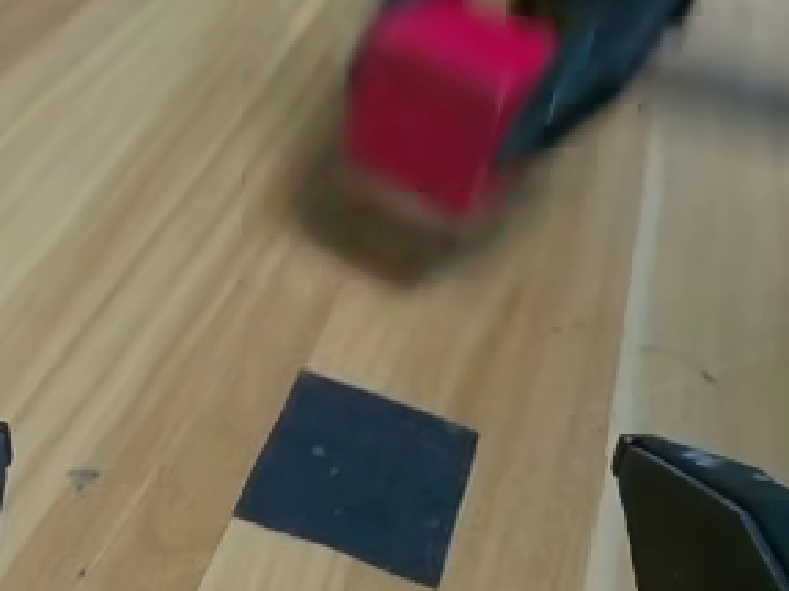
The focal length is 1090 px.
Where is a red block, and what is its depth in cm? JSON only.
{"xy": [446, 70], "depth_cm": 28.1}
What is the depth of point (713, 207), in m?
0.374
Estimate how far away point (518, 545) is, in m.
0.253
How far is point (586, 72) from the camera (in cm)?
29.2
